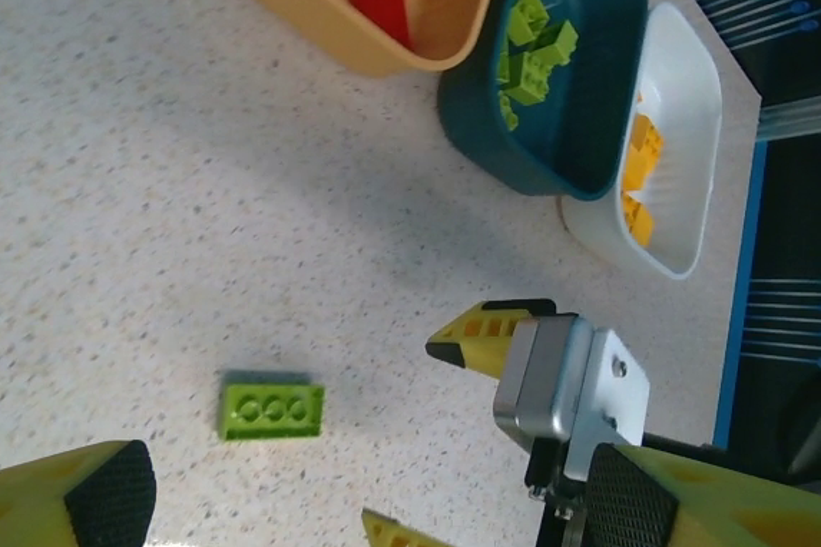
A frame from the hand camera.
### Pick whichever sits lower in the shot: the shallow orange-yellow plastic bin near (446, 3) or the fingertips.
The fingertips.

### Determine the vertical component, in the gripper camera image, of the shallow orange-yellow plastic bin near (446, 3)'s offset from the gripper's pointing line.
Up: 6.1 centimeters.

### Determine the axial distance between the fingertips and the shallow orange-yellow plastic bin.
36.0 centimeters.

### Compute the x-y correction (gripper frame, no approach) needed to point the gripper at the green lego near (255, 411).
Left: 6.6 centimeters, down: 14.7 centimeters.

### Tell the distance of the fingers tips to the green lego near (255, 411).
24.1 centimeters.

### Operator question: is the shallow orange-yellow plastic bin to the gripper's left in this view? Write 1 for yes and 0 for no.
0

